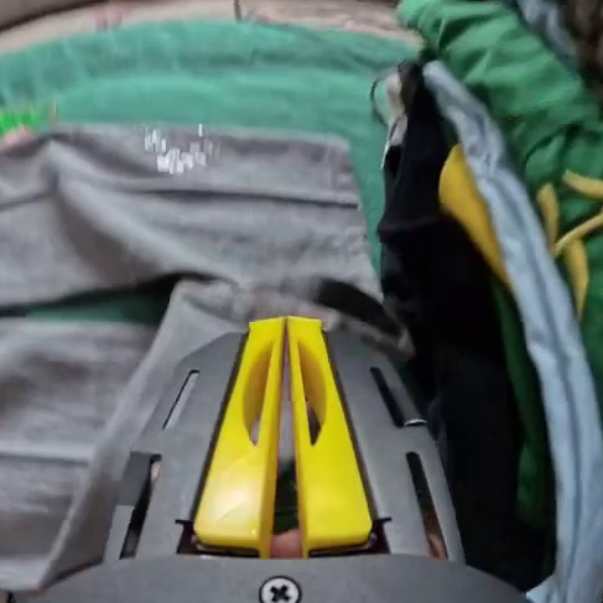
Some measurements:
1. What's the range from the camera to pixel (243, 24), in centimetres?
Pixel (243, 24) sits 67.0 cm from the camera.
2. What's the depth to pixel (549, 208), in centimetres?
The depth of pixel (549, 208) is 17.0 cm.
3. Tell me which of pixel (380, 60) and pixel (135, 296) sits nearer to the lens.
In the comparison between pixel (380, 60) and pixel (135, 296), the closer to the camera is pixel (135, 296).
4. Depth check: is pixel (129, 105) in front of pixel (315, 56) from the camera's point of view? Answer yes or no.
Yes.
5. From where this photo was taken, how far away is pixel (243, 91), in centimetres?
The camera sees pixel (243, 91) at a depth of 54.8 cm.
